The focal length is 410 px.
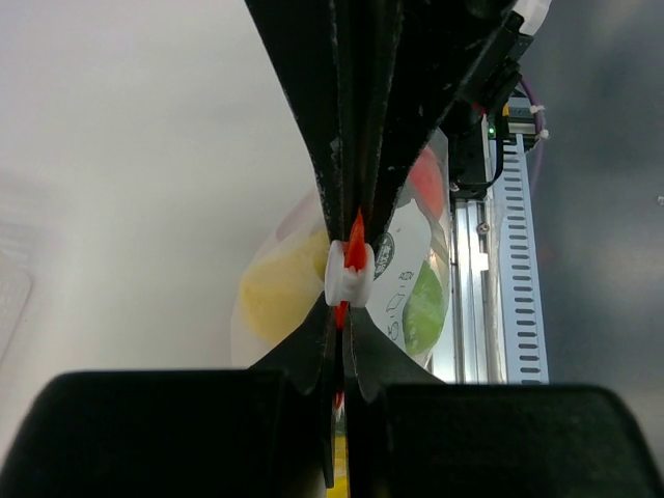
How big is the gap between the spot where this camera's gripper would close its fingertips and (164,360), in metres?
0.289

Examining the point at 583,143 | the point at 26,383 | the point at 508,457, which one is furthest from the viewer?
the point at 583,143

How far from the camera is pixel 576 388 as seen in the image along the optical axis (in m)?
0.033

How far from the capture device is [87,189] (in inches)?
16.53

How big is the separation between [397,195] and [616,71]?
0.545m

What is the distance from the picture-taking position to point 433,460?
3.0 centimetres

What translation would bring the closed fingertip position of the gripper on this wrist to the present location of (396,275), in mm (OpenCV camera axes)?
(24, -8, 19)

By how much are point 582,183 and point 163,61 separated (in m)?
0.494

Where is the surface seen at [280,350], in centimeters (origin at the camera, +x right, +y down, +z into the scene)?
(-1.3, 2.2, 9.1)

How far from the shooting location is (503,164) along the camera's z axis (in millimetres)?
445

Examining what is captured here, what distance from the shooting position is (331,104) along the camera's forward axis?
0.076 metres

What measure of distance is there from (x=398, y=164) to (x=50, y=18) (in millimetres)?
592

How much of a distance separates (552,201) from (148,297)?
0.428 meters

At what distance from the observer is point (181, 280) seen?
396mm

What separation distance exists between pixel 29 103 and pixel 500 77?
492 mm

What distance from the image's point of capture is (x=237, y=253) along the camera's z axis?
0.406 meters

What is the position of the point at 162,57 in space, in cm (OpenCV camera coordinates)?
(-20.5, -22.5, 46.9)

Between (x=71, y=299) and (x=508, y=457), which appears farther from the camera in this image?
(x=71, y=299)

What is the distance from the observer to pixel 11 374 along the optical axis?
366mm

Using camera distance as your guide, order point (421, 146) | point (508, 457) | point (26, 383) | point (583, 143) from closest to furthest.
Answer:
point (508, 457)
point (421, 146)
point (26, 383)
point (583, 143)

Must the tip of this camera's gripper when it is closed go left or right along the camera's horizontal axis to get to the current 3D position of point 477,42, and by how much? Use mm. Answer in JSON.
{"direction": "right", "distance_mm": 21}

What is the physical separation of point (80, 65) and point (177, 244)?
0.254 metres

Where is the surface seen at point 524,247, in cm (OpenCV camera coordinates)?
(19.4, -0.2, 41.8)

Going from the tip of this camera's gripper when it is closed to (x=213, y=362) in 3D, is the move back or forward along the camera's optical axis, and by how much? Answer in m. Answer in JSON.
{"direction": "forward", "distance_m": 0.226}

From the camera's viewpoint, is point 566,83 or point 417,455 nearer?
point 417,455

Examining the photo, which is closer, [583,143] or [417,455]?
[417,455]

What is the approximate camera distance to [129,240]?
406 millimetres
